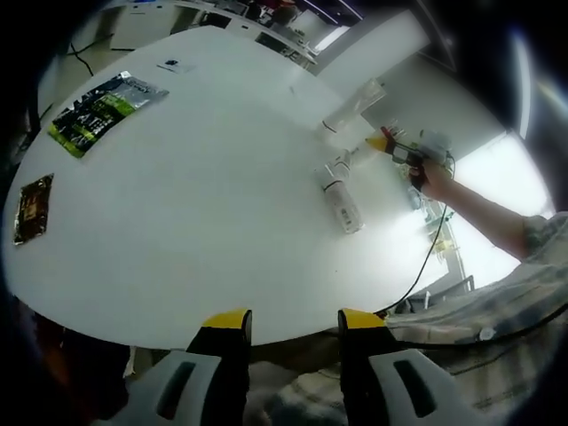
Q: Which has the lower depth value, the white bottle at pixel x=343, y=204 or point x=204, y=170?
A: Point x=204, y=170, I think.
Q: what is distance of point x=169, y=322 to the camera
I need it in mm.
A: The depth is 99mm.
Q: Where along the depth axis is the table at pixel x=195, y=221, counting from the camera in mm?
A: It's roughly 145mm from the lens.
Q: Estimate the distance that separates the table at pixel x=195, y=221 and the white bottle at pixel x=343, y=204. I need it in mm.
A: 205mm or so.
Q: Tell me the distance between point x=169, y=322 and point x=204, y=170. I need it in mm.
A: My estimate is 143mm.
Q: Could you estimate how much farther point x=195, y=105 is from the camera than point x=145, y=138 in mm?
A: It's 61mm deeper.
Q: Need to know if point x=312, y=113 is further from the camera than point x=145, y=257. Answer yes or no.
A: Yes
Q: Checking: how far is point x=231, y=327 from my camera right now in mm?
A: Estimated at 81mm.
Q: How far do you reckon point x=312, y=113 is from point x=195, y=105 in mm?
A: 339mm
